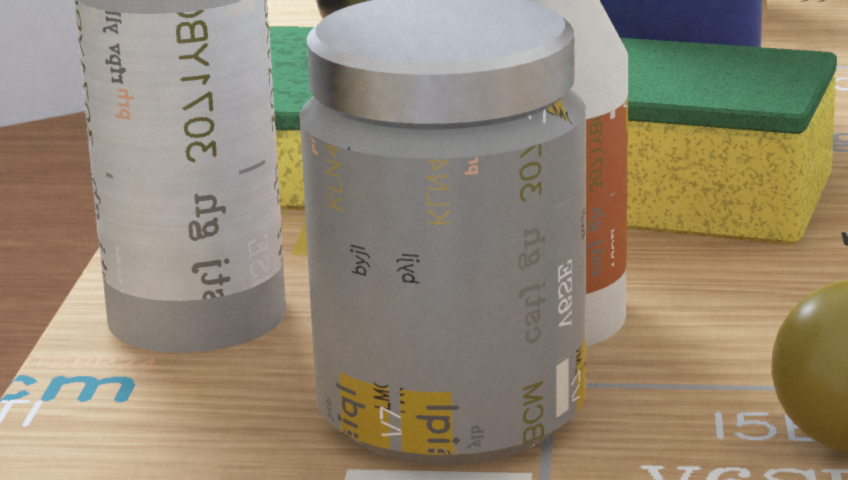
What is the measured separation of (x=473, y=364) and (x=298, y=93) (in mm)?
196

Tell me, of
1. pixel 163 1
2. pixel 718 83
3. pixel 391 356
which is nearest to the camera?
pixel 391 356

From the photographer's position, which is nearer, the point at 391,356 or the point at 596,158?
the point at 391,356

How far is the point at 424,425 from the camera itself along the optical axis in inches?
17.65

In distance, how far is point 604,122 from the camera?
1.625 feet

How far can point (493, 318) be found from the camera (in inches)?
17.30

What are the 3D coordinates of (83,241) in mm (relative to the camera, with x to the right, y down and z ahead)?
(-527, 2, 3060)

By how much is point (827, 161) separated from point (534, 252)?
20.3 cm

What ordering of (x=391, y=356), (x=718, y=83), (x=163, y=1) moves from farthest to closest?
(x=718, y=83) > (x=163, y=1) > (x=391, y=356)

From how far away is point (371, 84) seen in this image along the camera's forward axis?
42.4 centimetres

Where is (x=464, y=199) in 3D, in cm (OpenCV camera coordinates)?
(0.9, -0.9, 42.7)

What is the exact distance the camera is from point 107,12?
0.488 metres

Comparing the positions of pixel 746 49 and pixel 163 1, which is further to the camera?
pixel 746 49

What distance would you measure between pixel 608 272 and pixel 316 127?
10.7cm

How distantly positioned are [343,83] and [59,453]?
0.382 ft

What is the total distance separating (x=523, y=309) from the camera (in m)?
0.442

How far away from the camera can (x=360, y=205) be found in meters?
0.434

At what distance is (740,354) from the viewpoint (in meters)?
0.508

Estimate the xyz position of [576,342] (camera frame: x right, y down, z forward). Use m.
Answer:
(0.036, 0.024, 0.461)

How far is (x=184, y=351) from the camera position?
0.519 metres

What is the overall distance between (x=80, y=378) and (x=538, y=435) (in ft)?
0.412

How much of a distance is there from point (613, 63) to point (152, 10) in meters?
0.115

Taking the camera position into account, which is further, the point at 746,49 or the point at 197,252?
the point at 746,49
